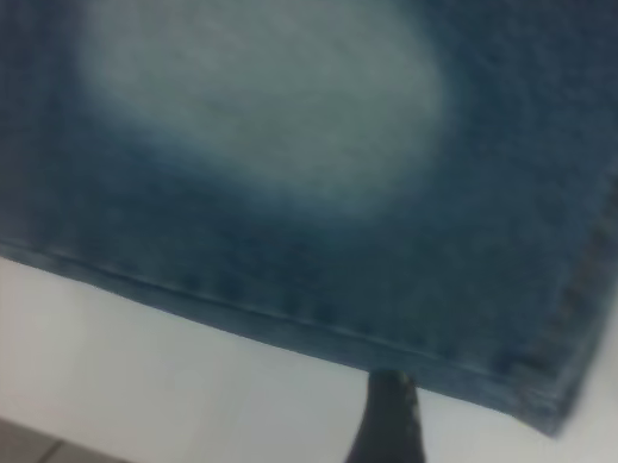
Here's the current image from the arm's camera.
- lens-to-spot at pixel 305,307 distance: 318 millimeters
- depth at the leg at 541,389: 277 millimeters
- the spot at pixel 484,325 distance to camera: 285 millimeters
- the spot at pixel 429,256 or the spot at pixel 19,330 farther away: the spot at pixel 19,330
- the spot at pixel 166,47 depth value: 330 millimeters
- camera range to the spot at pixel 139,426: 367 millimeters
